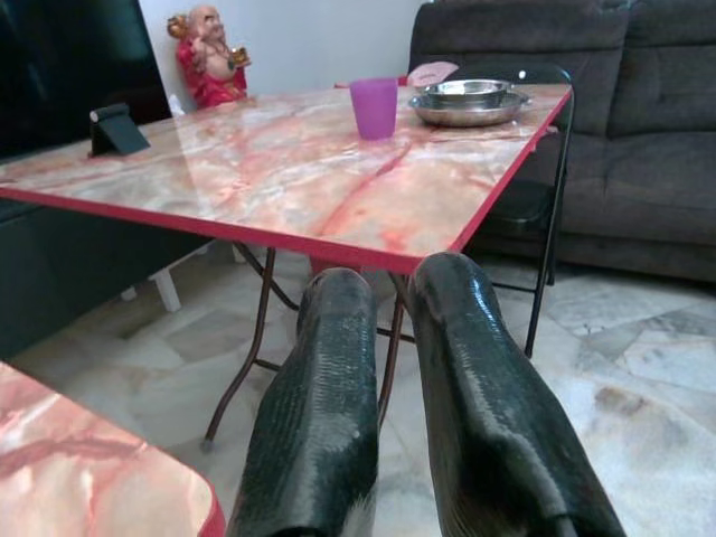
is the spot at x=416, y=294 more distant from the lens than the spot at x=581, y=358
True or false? False
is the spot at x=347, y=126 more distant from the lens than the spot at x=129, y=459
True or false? True
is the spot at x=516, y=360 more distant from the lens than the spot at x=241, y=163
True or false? False
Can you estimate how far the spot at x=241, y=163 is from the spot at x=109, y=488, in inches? approx 20.7 inches
